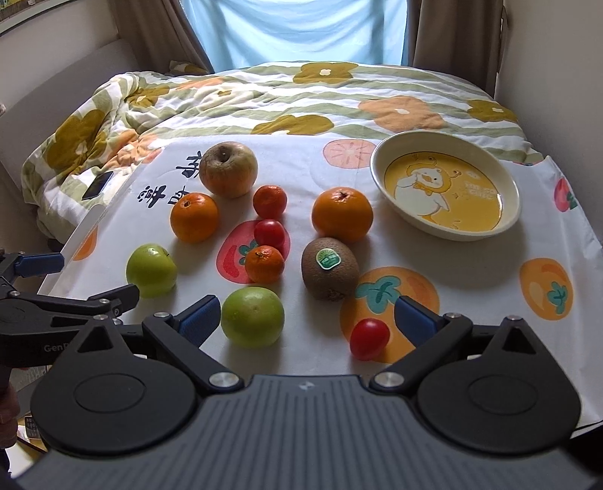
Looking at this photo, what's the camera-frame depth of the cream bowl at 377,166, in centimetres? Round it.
32
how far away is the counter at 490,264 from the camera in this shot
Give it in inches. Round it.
10
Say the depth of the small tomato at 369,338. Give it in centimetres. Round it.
20
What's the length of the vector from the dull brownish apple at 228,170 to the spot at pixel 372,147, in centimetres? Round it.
22
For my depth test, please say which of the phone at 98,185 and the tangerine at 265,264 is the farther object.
phone
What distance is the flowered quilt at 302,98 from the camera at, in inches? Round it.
37
